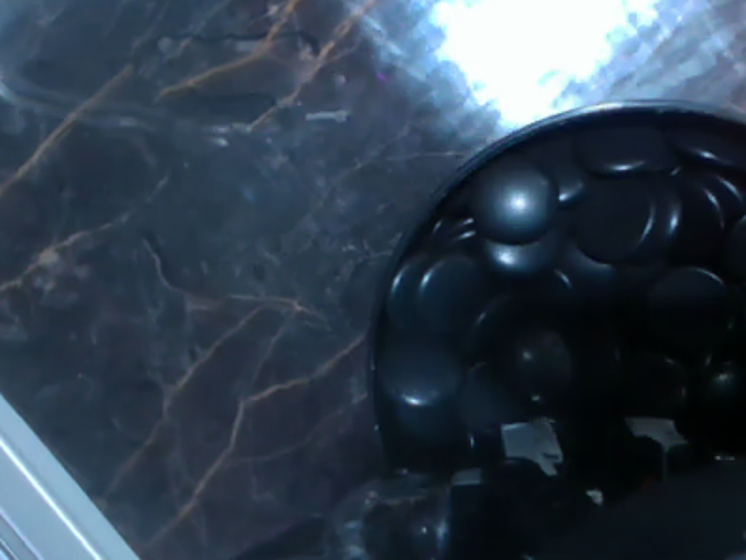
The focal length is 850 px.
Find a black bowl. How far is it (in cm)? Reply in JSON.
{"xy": [645, 264], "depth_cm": 20.4}
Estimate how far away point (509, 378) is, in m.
0.207
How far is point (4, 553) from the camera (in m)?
0.280
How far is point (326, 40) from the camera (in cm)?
24.9
